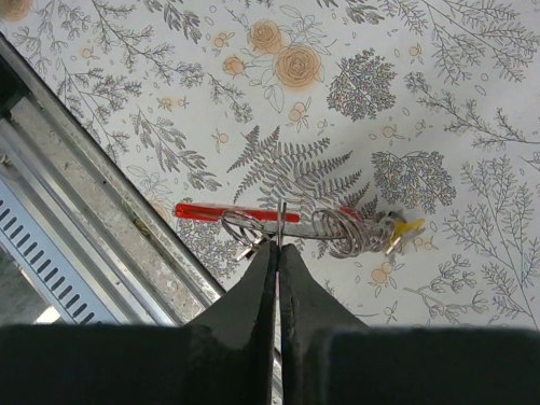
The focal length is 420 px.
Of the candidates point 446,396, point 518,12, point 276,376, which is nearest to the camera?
point 446,396

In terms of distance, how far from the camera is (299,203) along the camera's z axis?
1.204 ft

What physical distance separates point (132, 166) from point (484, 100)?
0.314m

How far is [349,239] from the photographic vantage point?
0.351 metres

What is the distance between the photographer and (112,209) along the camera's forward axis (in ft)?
1.293

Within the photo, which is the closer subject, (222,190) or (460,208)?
(460,208)

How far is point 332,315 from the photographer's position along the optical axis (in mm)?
84

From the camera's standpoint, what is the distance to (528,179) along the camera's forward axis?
1.107ft

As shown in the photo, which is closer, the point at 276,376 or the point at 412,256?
the point at 276,376

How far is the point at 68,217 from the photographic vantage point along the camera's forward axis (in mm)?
401

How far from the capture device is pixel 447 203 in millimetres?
347

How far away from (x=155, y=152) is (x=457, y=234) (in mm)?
274

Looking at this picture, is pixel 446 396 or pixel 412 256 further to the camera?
pixel 412 256

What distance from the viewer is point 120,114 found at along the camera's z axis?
39.5 centimetres

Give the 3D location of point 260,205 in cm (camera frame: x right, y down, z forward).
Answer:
(-0.8, 0.2, 37.2)

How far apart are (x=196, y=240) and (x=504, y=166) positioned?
0.887 feet

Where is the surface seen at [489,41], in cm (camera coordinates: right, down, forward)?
(18.5, -13.5, 34.5)

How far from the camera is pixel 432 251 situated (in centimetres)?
34.8

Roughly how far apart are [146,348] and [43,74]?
17.74 inches

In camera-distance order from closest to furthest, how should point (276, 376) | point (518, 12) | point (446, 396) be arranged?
point (446, 396) → point (276, 376) → point (518, 12)

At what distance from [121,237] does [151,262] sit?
0.121ft

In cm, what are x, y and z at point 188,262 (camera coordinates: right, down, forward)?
(-7.3, 5.4, 38.2)

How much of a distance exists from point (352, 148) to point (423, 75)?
8.5 cm
